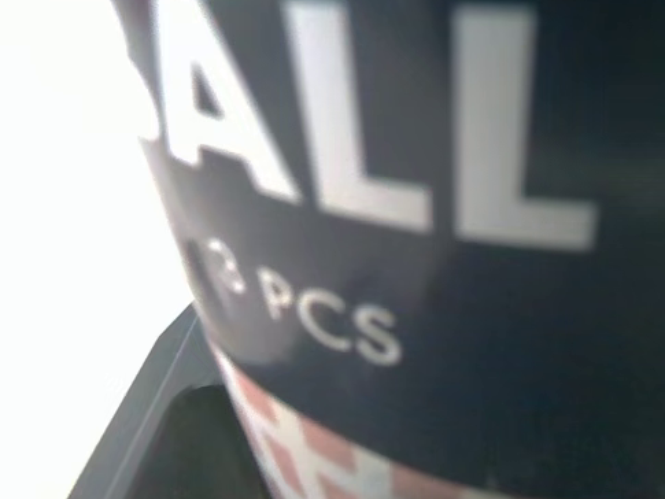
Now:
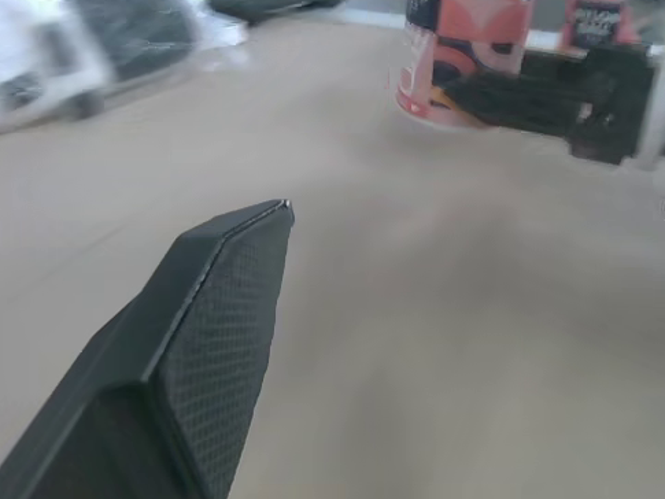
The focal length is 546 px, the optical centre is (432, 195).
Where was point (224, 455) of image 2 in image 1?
on the gripper
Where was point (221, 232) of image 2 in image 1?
on the gripper
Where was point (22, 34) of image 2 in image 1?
out of view
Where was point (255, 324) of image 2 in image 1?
on the gripper
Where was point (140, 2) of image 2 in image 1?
out of view
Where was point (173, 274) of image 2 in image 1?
on the gripper
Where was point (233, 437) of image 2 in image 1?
on the gripper
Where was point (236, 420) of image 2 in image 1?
on the gripper
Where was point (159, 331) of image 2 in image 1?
on the gripper
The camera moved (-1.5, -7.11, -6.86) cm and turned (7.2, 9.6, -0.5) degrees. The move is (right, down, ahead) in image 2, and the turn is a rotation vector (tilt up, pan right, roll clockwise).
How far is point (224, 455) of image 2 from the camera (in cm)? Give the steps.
Same point in image 1: it moves with the camera, so can't triangulate
Estimated depth ≈ 6.8 cm
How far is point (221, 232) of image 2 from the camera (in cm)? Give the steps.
Same point in image 1: it moves with the camera, so can't triangulate
Estimated depth ≈ 7.5 cm
